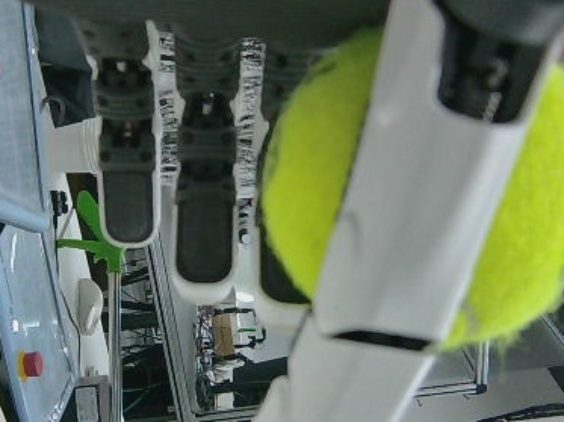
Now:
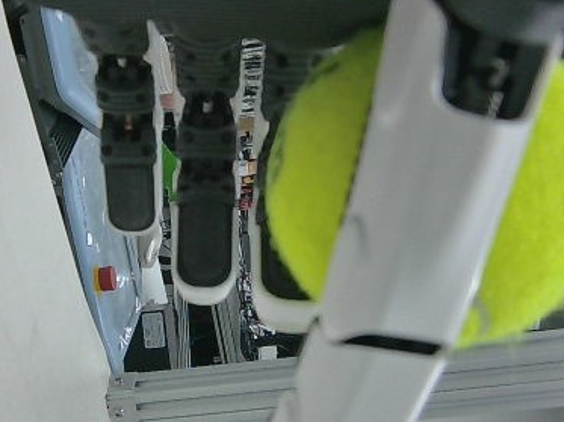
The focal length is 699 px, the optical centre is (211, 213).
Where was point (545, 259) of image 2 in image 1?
moved
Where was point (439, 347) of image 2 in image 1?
on the gripper
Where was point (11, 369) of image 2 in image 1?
out of view
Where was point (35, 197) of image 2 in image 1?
out of view
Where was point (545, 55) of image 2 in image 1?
on the gripper
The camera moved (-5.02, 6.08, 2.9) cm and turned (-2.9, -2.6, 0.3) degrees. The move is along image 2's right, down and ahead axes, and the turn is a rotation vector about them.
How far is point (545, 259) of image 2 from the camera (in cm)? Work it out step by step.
Same point in image 1: it moved, so can't triangulate
Depth by eye ≈ 9.3 cm
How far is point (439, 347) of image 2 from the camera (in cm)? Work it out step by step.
Same point in image 1: it moves with the camera, so can't triangulate
Depth by eye ≈ 8.1 cm
